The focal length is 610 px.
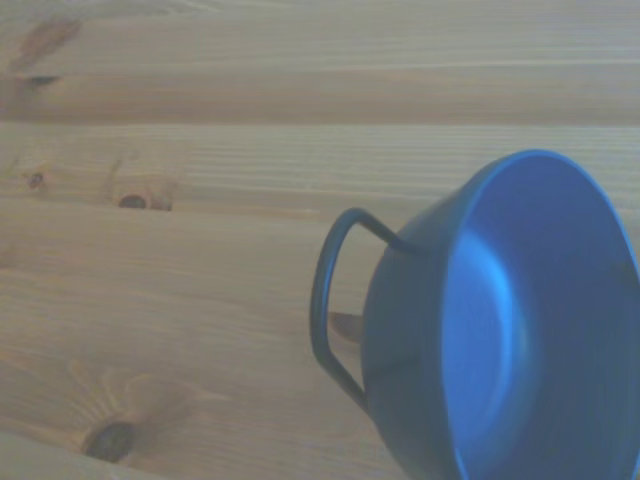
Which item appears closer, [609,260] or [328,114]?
[609,260]

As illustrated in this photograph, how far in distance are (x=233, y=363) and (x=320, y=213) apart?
0.291 ft

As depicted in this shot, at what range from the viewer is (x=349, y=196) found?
12.56 inches

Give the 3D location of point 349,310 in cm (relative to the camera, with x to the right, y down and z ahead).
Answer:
(1.5, 3.3, 29.8)

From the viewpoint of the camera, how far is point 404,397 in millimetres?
171

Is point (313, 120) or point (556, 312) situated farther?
point (313, 120)

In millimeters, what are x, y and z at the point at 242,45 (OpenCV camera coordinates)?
(-46, -122, 378)

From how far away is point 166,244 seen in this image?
0.35 meters

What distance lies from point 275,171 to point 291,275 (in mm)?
63

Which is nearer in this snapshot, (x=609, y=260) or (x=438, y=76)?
(x=609, y=260)

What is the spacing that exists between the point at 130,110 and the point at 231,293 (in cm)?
14.9

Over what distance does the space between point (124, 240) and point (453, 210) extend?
23.3 centimetres

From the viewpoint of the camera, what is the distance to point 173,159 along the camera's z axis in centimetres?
36.6

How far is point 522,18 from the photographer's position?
321 millimetres

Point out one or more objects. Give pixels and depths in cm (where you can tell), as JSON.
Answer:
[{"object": "bowl", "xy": [520, 329], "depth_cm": 26.3}, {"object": "metal cup", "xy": [326, 301]}]

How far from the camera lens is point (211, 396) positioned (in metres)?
0.31

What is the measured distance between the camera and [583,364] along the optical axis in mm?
246

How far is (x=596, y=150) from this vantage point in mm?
285
